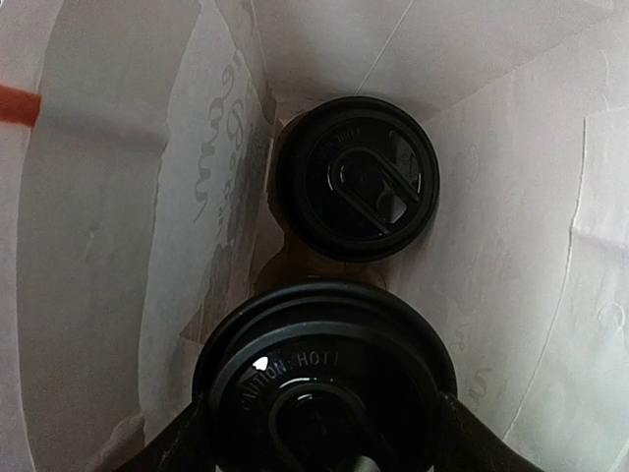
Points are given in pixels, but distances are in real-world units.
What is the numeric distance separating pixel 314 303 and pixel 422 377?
37 millimetres

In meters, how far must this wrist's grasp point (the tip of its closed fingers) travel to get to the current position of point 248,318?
0.038

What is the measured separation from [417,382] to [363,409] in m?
0.017

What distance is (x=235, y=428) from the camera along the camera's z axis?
85 mm

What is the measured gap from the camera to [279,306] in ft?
0.312

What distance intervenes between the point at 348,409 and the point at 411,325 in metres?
0.031

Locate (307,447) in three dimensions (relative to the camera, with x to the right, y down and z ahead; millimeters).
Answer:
(-4, 60, 85)

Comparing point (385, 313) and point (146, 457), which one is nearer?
point (146, 457)

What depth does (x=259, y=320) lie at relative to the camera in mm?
93

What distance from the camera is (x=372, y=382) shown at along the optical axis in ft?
0.279

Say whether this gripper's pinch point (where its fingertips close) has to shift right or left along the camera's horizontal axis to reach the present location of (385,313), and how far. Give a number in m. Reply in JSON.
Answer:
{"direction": "right", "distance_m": 0.018}

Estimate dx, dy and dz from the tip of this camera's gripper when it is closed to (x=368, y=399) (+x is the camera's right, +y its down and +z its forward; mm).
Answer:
(12, -9, -8)

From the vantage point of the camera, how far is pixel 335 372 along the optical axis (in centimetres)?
8.5

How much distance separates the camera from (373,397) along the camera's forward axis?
0.279ft

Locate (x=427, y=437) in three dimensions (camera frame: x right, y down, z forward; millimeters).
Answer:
(31, 56, 82)

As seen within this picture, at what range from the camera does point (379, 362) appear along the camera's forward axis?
0.279ft

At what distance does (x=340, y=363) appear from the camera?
0.085 meters

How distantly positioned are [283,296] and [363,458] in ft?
0.181

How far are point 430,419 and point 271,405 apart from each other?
46 millimetres

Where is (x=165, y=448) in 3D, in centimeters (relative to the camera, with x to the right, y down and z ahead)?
(-3.7, 4.9, 6.3)

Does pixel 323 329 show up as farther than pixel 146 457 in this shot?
Yes

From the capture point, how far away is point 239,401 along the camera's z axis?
8.5 centimetres

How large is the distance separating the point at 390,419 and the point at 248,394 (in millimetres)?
41
